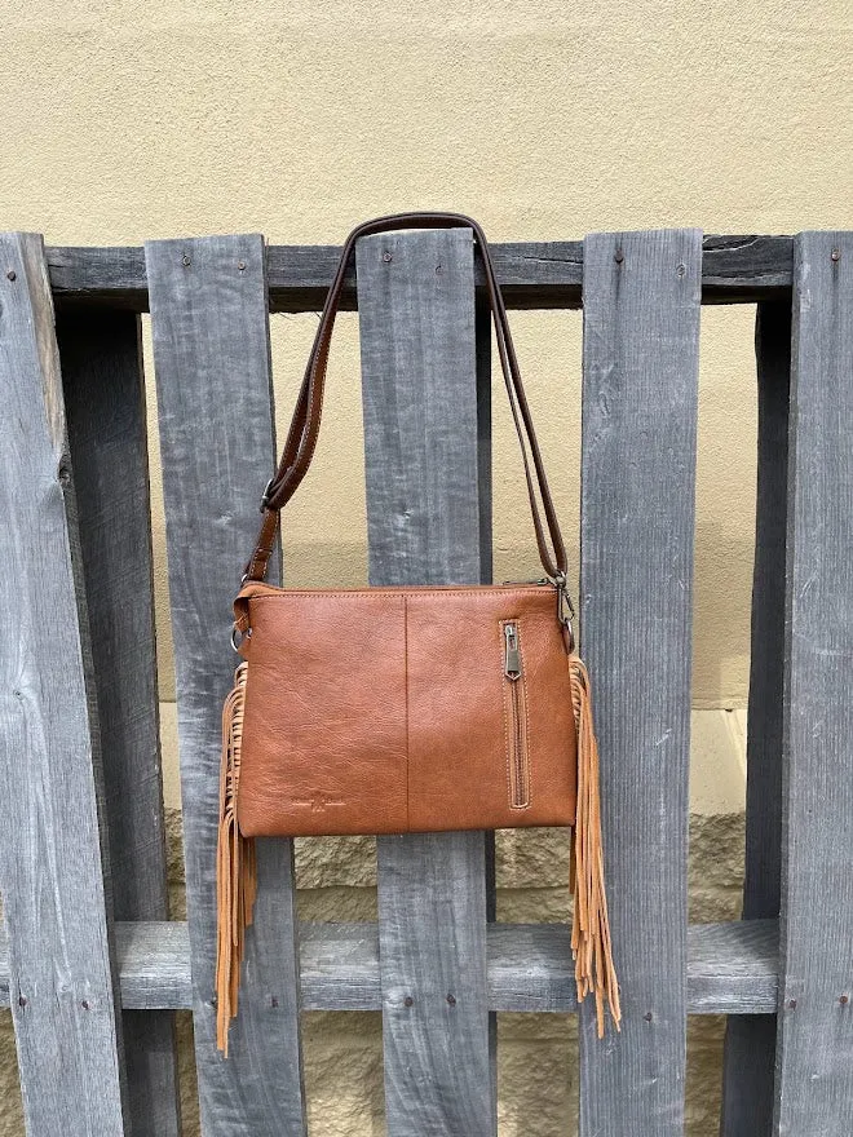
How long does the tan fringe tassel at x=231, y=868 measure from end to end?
~30.4 cm.
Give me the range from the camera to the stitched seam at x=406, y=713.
~85.0 cm.
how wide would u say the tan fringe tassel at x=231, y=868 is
~3.1 cm.
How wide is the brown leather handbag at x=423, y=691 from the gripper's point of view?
~26.8 cm.
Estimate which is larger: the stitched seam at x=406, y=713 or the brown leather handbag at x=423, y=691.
The brown leather handbag.
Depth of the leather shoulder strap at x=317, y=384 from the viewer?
~85.0 cm.
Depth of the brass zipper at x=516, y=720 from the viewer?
~86.1 cm.
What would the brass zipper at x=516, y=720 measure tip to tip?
~14.2 cm.
